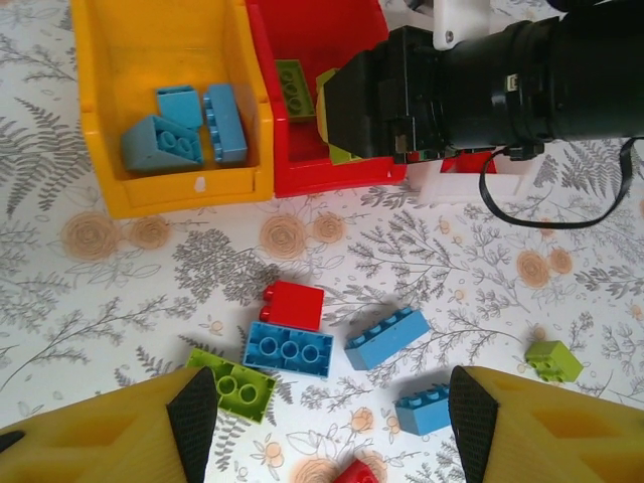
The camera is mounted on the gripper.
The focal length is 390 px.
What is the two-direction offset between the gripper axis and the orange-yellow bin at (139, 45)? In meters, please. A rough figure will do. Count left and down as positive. 0.17, -0.08
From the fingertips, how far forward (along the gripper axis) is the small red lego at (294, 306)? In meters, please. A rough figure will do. 0.17
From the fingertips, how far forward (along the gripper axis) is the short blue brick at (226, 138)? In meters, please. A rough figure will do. 0.25
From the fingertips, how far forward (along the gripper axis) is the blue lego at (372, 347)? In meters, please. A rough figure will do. 0.16
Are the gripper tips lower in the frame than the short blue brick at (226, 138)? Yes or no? yes
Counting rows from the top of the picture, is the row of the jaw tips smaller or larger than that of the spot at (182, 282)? larger
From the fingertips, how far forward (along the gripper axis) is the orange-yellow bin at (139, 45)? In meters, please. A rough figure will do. 0.32
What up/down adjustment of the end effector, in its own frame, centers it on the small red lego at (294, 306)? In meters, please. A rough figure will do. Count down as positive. 0.10
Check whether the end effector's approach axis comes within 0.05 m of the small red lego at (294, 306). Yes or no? no
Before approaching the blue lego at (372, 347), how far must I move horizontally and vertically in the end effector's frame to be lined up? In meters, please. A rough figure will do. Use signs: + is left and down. -0.03, 0.13
